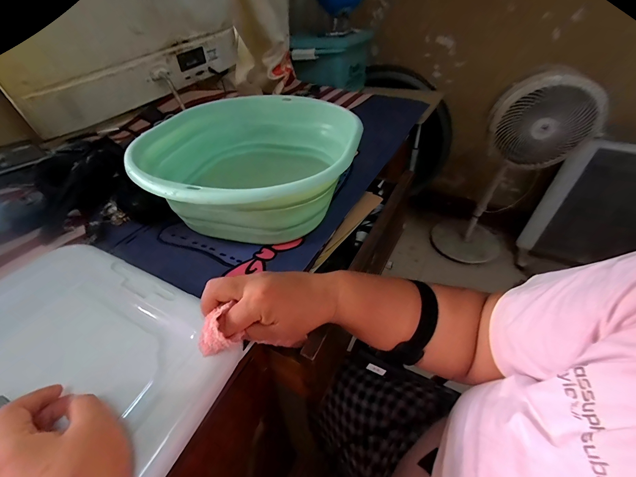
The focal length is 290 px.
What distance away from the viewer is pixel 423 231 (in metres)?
1.560

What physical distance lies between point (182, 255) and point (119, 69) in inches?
18.32

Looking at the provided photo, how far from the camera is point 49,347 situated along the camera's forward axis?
314 millimetres

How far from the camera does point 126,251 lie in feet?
1.434

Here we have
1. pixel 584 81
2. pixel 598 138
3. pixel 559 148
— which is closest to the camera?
pixel 584 81

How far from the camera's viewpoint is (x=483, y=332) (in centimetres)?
33.0

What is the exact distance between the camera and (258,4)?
0.726 m

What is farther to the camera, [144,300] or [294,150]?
[294,150]

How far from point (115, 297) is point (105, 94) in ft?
1.645

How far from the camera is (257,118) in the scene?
0.583 metres

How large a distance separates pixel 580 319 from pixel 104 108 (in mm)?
848

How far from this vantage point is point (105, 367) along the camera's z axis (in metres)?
0.303

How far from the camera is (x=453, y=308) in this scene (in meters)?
0.340

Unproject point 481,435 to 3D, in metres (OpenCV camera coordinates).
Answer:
(0.145, 0.174, 0.259)

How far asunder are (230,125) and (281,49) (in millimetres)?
364

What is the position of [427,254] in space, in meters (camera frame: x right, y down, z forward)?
(0.542, 0.081, 1.453)

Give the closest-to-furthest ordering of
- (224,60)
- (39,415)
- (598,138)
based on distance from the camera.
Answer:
(39,415) → (224,60) → (598,138)

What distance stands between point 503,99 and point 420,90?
435 mm

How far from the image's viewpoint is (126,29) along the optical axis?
599 millimetres

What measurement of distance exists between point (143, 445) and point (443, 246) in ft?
4.729

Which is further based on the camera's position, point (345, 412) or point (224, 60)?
point (224, 60)

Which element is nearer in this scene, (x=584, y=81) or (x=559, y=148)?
(x=584, y=81)

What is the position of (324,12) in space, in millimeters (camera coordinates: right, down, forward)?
(22, -755, 981)
